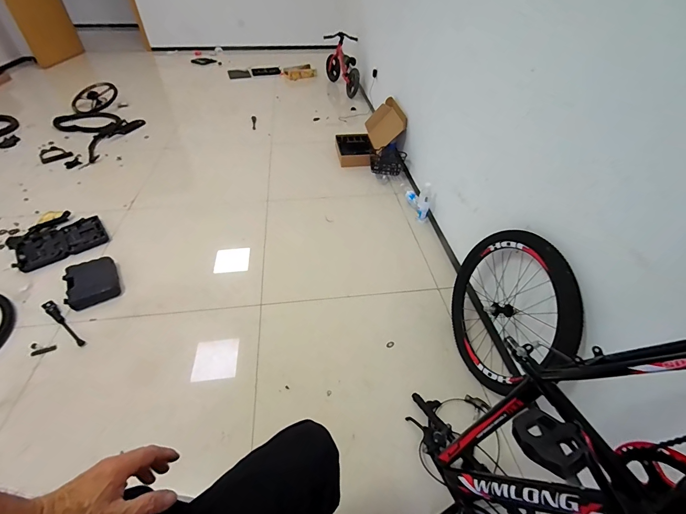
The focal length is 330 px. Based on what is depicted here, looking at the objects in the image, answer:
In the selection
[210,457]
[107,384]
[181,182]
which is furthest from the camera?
[181,182]

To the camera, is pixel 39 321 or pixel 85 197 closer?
pixel 39 321

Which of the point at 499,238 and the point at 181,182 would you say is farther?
the point at 181,182

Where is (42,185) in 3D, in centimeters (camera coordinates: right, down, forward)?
(-186.4, -44.4, 202.9)

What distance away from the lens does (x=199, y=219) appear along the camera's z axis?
1.82 m

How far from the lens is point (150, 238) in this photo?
170.5cm

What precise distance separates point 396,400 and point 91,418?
0.98 meters

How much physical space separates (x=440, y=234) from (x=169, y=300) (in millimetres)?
1336

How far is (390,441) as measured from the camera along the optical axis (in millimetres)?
1009

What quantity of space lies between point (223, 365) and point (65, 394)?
50.7cm

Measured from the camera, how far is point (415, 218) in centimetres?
186.4

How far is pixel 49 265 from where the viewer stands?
151.9 cm

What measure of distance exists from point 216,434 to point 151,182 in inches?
65.85

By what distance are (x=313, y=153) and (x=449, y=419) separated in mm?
1909

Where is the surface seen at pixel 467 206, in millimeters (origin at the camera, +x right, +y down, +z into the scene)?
(552, -223, 1455)

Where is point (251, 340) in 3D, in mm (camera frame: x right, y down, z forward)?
(-356, 325, 1271)

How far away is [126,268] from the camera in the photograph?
59.99 inches

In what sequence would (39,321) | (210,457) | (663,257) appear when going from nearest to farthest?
(663,257) → (210,457) → (39,321)

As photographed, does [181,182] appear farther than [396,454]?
Yes

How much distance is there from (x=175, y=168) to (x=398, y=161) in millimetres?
1499

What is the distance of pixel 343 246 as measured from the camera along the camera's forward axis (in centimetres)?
179.7

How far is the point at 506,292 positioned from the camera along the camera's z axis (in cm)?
106.6

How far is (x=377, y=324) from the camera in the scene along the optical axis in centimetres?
135.4
